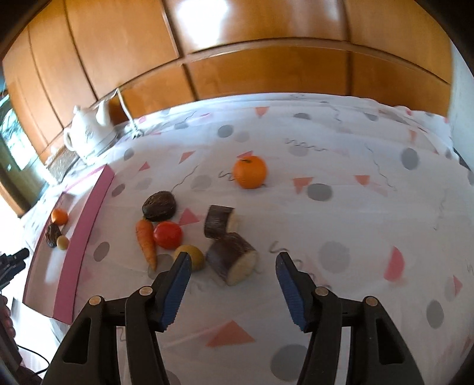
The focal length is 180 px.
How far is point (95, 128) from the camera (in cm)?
37.6
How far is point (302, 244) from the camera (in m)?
0.15
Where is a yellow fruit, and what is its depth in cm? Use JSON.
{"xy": [196, 256], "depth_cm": 14.7}
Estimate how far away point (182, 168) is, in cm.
26.5
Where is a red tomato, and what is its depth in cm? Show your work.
Pixel: (166, 233)
Endpoints: (166, 249), (168, 221)
Span in the image = √((168 − 166)² + (249 − 221)²) = 28 px
Real span ≈ 2.7 cm
Depth = focal length × real span / span in the image = 180 × 2.7 / 28 = 17.4 cm
